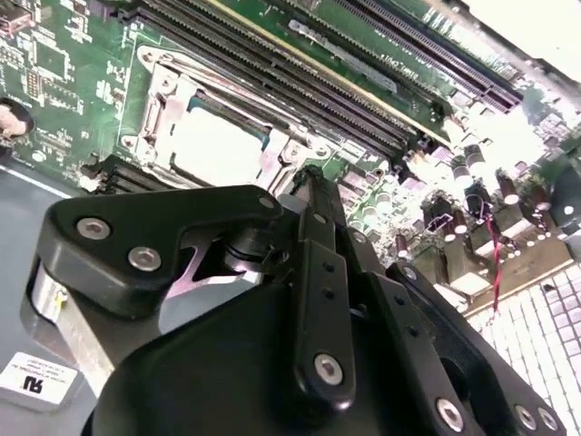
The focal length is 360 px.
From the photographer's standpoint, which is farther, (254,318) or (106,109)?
(106,109)

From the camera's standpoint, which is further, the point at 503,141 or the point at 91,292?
the point at 503,141

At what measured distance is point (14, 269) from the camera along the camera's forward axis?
200 millimetres

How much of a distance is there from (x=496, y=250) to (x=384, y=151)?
0.073m

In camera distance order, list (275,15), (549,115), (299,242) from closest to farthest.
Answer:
1. (299,242)
2. (275,15)
3. (549,115)

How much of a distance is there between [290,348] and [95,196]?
54 millimetres

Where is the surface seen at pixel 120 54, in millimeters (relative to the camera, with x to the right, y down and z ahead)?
(-81, -76, 170)

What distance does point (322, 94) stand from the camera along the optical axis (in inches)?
6.40

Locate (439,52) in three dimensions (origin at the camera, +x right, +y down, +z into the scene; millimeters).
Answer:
(57, -62, 135)

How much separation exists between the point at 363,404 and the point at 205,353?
0.103 ft

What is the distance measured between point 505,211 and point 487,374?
0.416 ft

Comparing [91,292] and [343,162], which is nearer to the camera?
[91,292]

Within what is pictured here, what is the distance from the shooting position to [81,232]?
0.070m

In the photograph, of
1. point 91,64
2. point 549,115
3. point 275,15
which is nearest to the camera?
point 275,15

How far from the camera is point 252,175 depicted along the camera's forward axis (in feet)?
0.652

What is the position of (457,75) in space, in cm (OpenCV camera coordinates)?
(6.6, -5.5, 14.1)

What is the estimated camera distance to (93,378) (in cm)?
6.8

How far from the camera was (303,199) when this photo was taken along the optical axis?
0.145 metres

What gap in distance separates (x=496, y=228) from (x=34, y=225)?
0.881ft

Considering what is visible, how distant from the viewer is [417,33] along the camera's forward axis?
0.132 metres

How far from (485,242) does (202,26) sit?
17.6 centimetres

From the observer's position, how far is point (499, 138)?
0.543 feet

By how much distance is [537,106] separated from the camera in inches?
6.01
